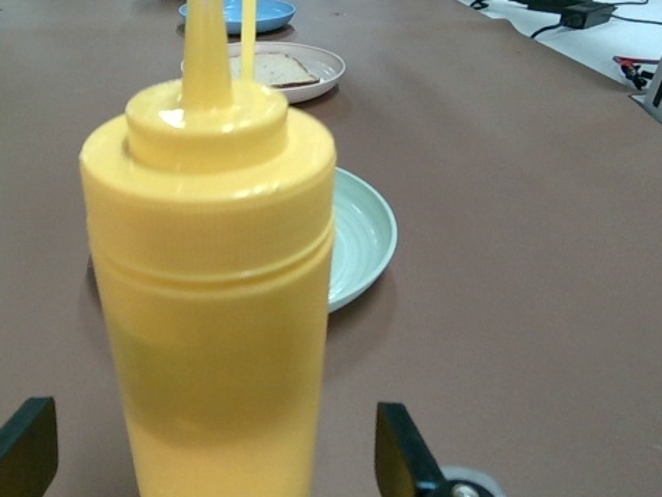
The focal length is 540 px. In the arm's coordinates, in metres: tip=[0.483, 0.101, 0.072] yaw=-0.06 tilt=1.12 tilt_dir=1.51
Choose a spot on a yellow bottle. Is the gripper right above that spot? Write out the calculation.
Yellow bottle: at (208, 186)
Going straight down, the gripper lands at: (221, 414)
Gap right in the image: about 0.001 m
Gap up in the image: about -0.006 m (as if seen from straight overhead; perspective puts the point's pixel above the landing spot)
Image right, in the arm's axes = (cos(yaw), sin(yaw)) = (cos(-0.06), sin(-0.06)) = (0.998, -0.060)
Image up, in the arm's axes = (-sin(yaw), cos(yaw)) = (0.060, 0.998)
Move = gap right * image right + gap up * image up = 0.001 * (0.998, -0.060) + (-0.006) * (0.060, 0.998) = (0.001, -0.006) m
New position = tip + move = (0.483, 0.101) + (0.001, -0.006) = (0.484, 0.095) m
Distance to move = sqrt(0.001^2 + (-0.006)^2) = 0.006 m
Lined up (within 0.02 m)? 0.006 < 0.02, so yes
